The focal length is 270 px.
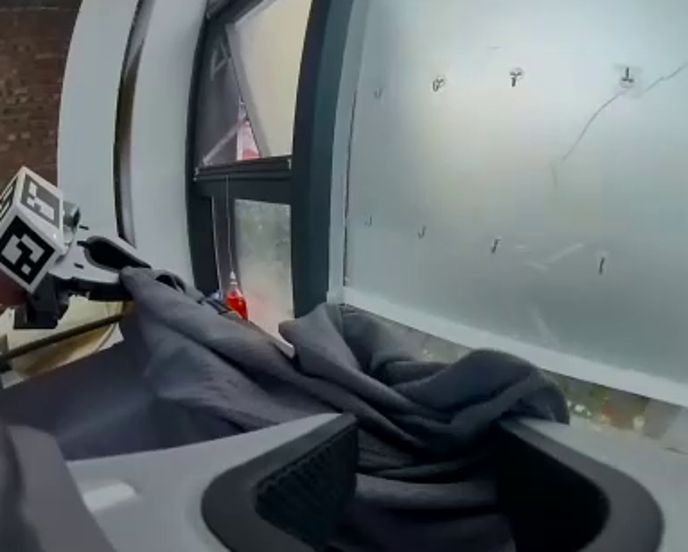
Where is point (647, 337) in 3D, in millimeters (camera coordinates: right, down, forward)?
(497, 105, 267)

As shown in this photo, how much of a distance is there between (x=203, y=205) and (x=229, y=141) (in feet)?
1.09

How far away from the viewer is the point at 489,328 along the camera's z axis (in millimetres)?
492

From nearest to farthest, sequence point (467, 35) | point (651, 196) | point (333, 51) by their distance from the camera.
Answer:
point (651, 196) < point (467, 35) < point (333, 51)

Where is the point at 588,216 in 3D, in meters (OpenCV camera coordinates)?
(0.386, -0.103, 0.319)

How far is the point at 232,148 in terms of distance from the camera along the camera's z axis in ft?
4.30

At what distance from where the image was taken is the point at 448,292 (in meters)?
0.55

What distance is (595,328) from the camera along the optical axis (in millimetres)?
337

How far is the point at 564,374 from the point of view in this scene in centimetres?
38.8

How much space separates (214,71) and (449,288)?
1417mm

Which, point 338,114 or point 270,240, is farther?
point 270,240

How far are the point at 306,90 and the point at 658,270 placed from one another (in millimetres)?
799

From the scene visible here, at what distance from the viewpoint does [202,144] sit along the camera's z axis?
1199 mm

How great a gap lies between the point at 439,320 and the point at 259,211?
88.6cm

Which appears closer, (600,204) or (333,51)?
(600,204)

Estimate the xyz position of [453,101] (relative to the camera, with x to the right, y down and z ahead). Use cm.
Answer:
(19.4, -34.5, 44.8)

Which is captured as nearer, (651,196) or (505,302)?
(651,196)

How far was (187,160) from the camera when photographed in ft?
3.98

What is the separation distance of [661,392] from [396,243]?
64.0 centimetres

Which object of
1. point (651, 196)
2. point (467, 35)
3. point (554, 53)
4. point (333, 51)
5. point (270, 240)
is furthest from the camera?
point (270, 240)

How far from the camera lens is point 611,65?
0.754 feet

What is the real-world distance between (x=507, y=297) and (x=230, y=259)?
136.7cm

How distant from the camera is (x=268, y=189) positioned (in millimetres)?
796
